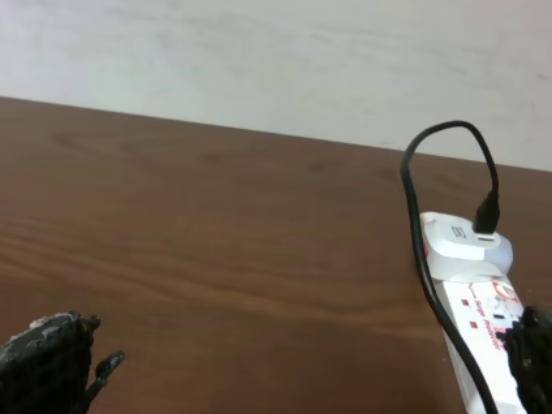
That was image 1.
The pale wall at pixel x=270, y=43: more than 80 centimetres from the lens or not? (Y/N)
N

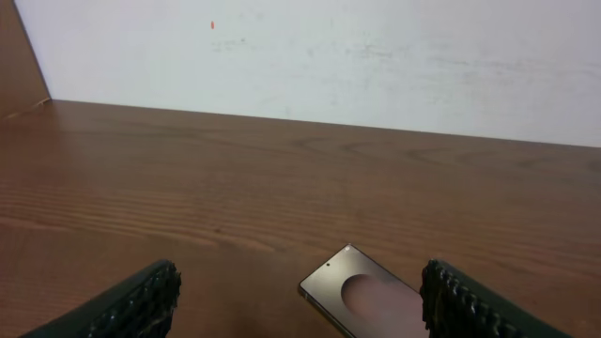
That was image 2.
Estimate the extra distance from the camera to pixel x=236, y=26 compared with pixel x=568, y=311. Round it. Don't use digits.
twenty-five centimetres

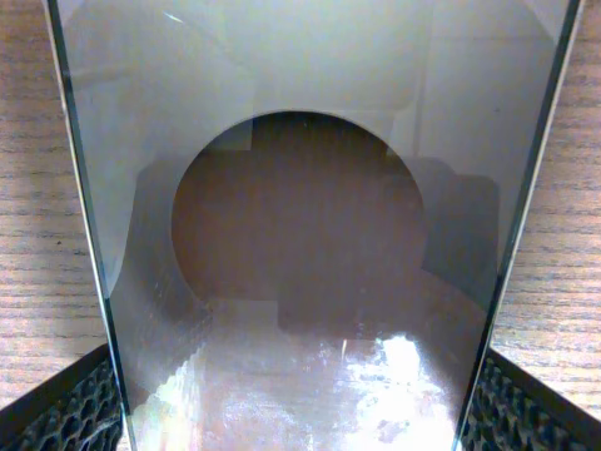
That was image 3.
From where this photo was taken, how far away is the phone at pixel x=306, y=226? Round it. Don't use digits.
seven centimetres

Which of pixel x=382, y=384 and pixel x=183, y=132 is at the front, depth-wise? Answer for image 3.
pixel x=183, y=132

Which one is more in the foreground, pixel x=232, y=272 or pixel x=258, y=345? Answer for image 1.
pixel x=258, y=345

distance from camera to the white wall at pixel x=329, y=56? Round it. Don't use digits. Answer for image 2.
fifty-five centimetres

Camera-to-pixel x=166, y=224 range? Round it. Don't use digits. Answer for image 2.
thirty-four centimetres

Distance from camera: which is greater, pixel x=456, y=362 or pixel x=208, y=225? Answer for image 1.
pixel x=208, y=225

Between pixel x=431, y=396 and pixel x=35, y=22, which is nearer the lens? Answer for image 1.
pixel x=431, y=396

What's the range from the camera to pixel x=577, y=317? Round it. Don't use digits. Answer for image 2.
twenty-eight centimetres

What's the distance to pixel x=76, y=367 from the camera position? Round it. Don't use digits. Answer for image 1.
nine centimetres

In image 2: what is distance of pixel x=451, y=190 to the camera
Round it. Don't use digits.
forty-four centimetres

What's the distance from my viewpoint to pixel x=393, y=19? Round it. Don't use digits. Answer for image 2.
fifty-one centimetres

